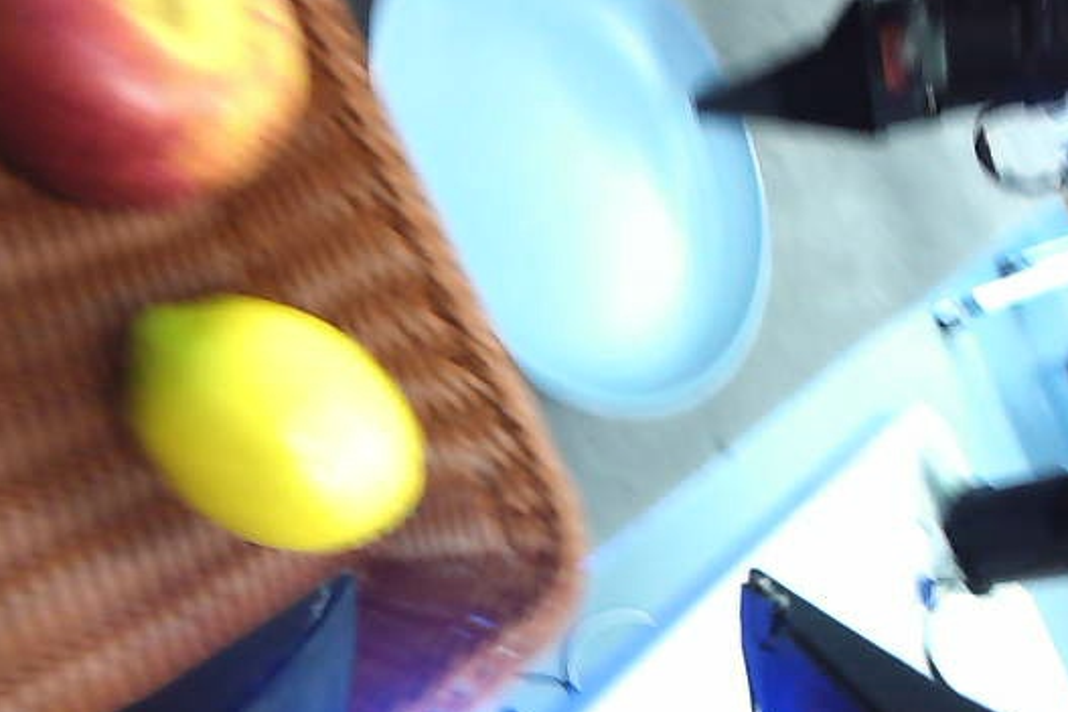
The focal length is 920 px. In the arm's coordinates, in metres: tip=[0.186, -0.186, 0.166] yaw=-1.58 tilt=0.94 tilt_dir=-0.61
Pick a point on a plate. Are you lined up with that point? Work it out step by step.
Plate: pixel (542, 65)
Spot straight below the gripper: (549, 603)
Gap right in the picture ≈ 0.113 m
Gap up in the picture ≈ 0.269 m
Picture right, in the arm's axes = (cos(yaw), sin(yaw)) = (cos(-1.58), sin(-1.58)) = (-0.009, -1.000)
Picture up, in the arm's axes = (-sin(yaw), cos(yaw)) = (1.000, -0.009)
Move = gap right * picture right + gap up * picture up = 0.113 * (-0.009, -1.000) + 0.269 * (1.000, -0.009) = (0.268, -0.115) m
New position = tip + move = (0.186, -0.186) + (0.268, -0.115) = (0.454, -0.301) m
Distance to move = sqrt(0.268^2 + (-0.115)^2) = 0.292 m
Lined up (within 0.02 m)? 0.292 >= 0.02, so no
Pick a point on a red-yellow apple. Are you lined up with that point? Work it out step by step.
Red-yellow apple: pixel (136, 69)
Spot straight below the gripper: (549, 603)
Gap right in the picture ≈ -0.054 m
Gap up in the picture ≈ 0.123 m
Picture right, in the arm's axes = (cos(yaw), sin(yaw)) = (cos(-1.58), sin(-1.58)) = (-0.009, -1.000)
Picture up, in the arm's axes = (-sin(yaw), cos(yaw)) = (1.000, -0.009)
Move = gap right * picture right + gap up * picture up = -0.054 * (-0.009, -1.000) + 0.123 * (1.000, -0.009) = (0.123, 0.053) m
New position = tip + move = (0.186, -0.186) + (0.123, 0.053) = (0.309, -0.133) m
Distance to move = sqrt(0.123^2 + 0.053^2) = 0.134 m
Lined up (within 0.02 m)? 0.134 >= 0.02, so no
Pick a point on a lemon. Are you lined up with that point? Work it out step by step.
Lemon: pixel (266, 414)
Spot straight below the gripper: (549, 603)
Gap right in the picture ≈ -0.010 m
Gap up in the picture ≈ 0.058 m
Picture right, in the arm's axes = (cos(yaw), sin(yaw)) = (cos(-1.58), sin(-1.58)) = (-0.009, -1.000)
Picture up, in the arm's axes = (-sin(yaw), cos(yaw)) = (1.000, -0.009)
Move = gap right * picture right + gap up * picture up = -0.010 * (-0.009, -1.000) + 0.058 * (1.000, -0.009) = (0.058, 0.009) m
New position = tip + move = (0.186, -0.186) + (0.058, 0.009) = (0.244, -0.177) m
Distance to move = sqrt(0.058^2 + 0.009^2) = 0.059 m
Lined up (within 0.02 m)? 0.059 >= 0.02, so no
